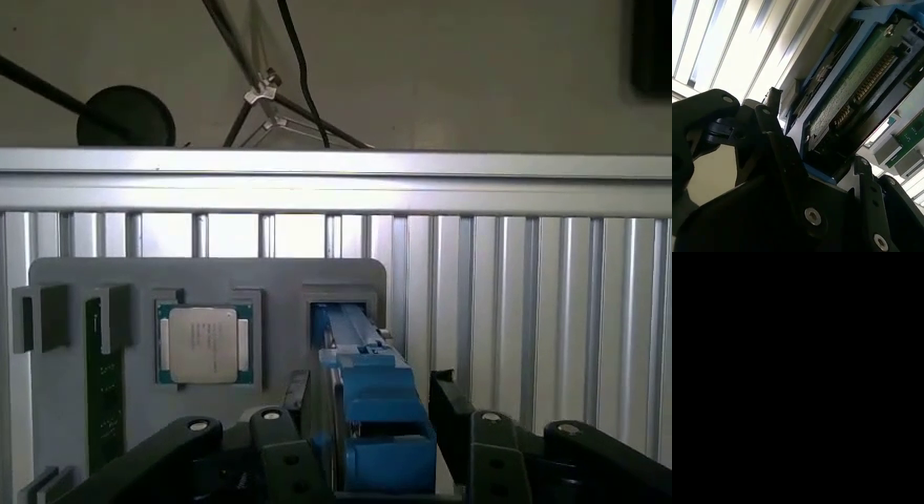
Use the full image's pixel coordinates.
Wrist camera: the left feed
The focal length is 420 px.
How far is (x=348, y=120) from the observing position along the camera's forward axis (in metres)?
1.041

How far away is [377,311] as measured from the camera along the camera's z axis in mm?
247

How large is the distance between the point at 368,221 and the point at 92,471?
0.203 m

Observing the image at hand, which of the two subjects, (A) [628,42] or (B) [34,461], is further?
(A) [628,42]

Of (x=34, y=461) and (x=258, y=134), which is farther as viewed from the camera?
(x=258, y=134)

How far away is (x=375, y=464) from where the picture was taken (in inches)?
4.13

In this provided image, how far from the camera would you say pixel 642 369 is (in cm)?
25.5

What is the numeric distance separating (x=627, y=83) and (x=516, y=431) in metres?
1.289

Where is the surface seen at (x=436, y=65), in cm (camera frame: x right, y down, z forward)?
(26.0, -49.2, 105.8)

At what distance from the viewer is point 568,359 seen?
254 mm

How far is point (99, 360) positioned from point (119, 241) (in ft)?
0.231

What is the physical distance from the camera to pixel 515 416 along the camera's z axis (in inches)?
9.94

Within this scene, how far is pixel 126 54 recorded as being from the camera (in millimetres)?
1033

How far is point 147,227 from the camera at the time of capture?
0.819 ft

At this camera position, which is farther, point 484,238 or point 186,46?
point 186,46

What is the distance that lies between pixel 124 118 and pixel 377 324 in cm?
95.4

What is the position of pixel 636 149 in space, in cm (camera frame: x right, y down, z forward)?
(78.1, -28.1, 106.6)
